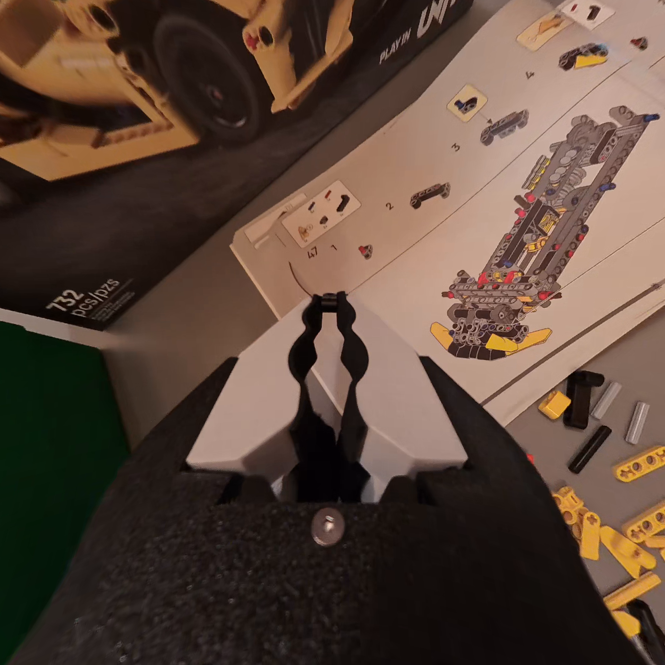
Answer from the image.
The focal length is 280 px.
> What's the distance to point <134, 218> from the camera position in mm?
Approximately 164 mm.
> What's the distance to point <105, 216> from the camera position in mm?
Approximately 153 mm.
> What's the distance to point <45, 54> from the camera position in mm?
Approximately 101 mm.
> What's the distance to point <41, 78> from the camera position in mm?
Approximately 104 mm.
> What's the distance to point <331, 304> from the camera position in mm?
Approximately 136 mm.
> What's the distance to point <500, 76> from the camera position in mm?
Approximately 175 mm.
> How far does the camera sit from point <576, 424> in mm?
Point <576, 424> sits about 153 mm away.
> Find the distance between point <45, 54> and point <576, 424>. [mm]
That's roughly 286 mm.
